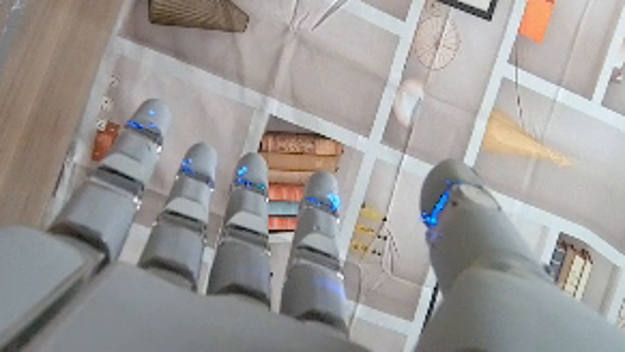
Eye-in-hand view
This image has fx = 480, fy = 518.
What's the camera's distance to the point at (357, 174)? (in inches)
25.4 in
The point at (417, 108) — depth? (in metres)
0.660 m
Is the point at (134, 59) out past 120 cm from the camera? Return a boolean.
False
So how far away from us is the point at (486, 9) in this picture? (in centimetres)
67.7 cm
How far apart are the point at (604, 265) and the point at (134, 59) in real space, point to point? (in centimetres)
72.5 cm
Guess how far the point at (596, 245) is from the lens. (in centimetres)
75.1 cm
